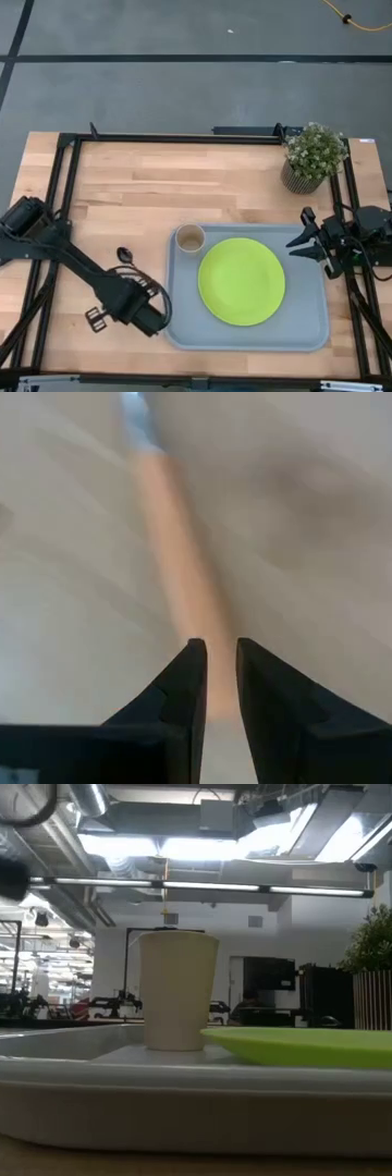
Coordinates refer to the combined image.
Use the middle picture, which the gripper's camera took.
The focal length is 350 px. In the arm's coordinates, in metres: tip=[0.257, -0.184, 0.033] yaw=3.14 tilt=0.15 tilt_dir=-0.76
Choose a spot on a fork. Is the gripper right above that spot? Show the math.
Fork: at (178, 588)
Spot straight below the gripper: (216, 610)
Offset right in the picture ~ -0.017 m
Offset up in the picture ~ 0.009 m
Picture right, in the arm's axes = (cos(yaw), sin(yaw)) = (cos(3.14), sin(3.14)) = (-1.000, 0.002)
Picture up, in the arm's axes = (-sin(yaw), cos(yaw)) = (-0.002, -1.000)
Move = offset right * picture right + offset up * picture up = -0.017 * (-1.000, 0.002) + 0.009 * (-0.002, -1.000) = (0.017, -0.009) m
Target = tip + move = (0.257, -0.184) + (0.017, -0.009) = (0.274, -0.193) m
Length of the move = sqrt(0.017**2 + (-0.009)**2) = 0.019 m
Lined up (within 0.02 m)? 0.019 < 0.02, so yes
